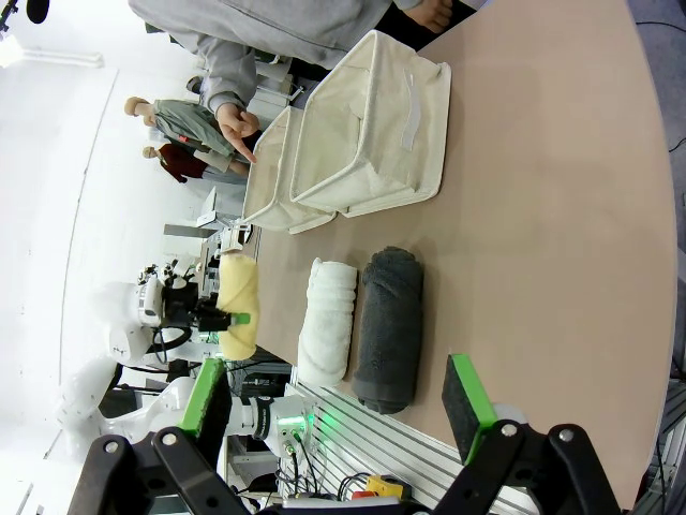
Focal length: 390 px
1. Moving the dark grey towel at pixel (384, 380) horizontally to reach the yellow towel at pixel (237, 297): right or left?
Left.
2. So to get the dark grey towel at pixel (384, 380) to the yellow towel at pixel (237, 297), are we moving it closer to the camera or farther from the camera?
Farther.
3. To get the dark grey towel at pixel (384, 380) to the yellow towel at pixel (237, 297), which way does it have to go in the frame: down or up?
Up.
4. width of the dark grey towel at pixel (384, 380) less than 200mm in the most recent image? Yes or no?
Yes.
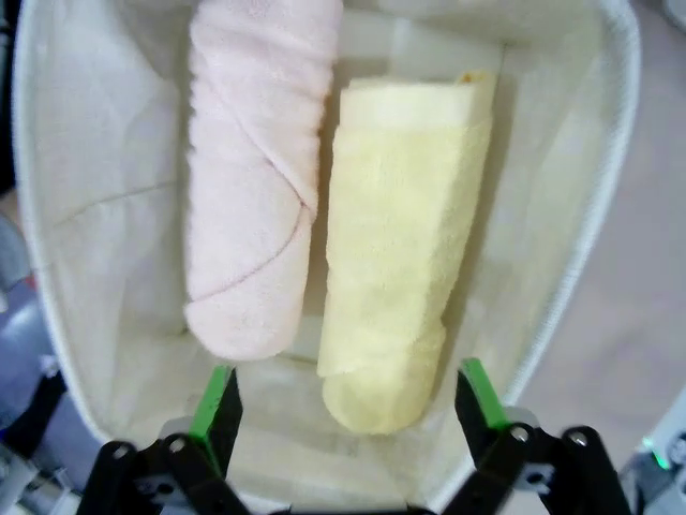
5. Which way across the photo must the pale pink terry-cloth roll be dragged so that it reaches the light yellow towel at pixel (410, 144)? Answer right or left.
Right.
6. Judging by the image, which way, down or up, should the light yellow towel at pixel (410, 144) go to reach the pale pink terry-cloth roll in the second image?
Up.
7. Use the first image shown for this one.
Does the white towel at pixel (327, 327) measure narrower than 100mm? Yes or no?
Yes.
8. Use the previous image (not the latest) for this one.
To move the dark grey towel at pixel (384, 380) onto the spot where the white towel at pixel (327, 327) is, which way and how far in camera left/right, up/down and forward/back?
Left by 76mm, up by 39mm, forward by 164mm.
